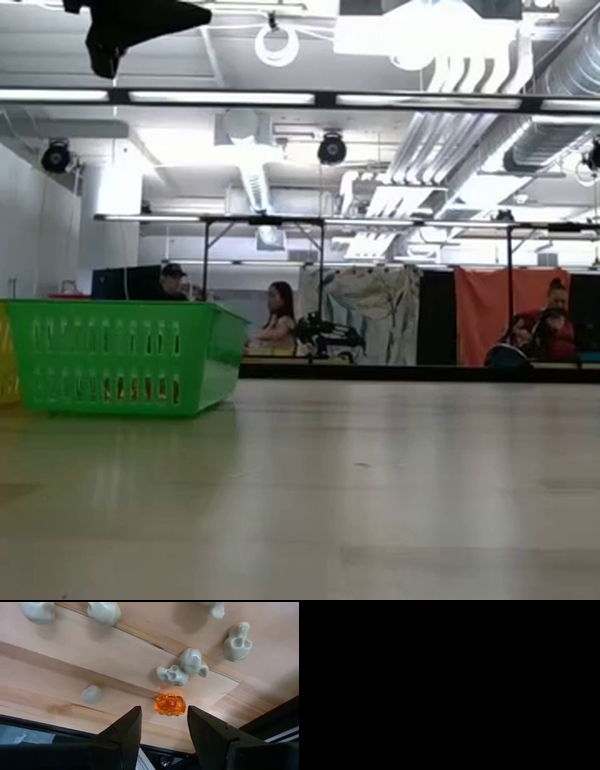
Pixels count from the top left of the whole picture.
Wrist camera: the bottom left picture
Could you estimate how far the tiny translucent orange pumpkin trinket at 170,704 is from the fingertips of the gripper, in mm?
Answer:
5
